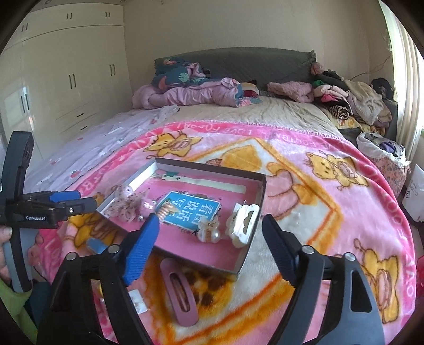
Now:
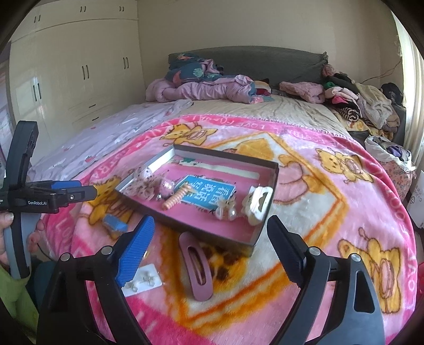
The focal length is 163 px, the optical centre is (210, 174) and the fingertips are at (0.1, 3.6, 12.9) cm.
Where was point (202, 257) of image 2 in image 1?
[185, 284]
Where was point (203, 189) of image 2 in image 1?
[185, 207]
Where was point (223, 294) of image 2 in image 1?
[209, 320]
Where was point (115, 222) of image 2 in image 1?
[97, 246]
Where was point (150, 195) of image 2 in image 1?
[131, 217]
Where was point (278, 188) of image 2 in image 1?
[266, 202]
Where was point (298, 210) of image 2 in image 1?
[288, 225]
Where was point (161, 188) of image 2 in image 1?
[142, 209]
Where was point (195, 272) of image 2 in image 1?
[178, 299]
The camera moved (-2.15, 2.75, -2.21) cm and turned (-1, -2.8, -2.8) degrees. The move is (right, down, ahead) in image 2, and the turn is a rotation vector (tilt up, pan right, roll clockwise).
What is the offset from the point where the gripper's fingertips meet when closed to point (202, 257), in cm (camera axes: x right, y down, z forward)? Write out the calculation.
Match in image 1: (185, 284)
Lens distortion: too large to triangulate
Depth ≈ 21.2 cm
Right of the camera ≈ -1.1 cm
Down from the camera ≈ 11.9 cm
Offset = (right, down, depth) - fingertips = (-1.1, 11.9, 21.2) - (0.1, 3.6, 12.9) = (-1.2, 8.3, 8.3) cm
Between the fingers? no
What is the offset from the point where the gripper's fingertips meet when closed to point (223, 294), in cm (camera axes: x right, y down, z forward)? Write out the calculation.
Match in image 1: (209, 320)
Lens distortion: too large to triangulate
Depth ≈ 17.8 cm
Right of the camera ≈ 1.7 cm
Down from the camera ≈ 16.4 cm
Offset = (right, down, depth) - fingertips = (1.7, 16.4, 17.8) - (0.1, 3.6, 12.9) = (1.6, 12.8, 4.9) cm
Between the fingers? no
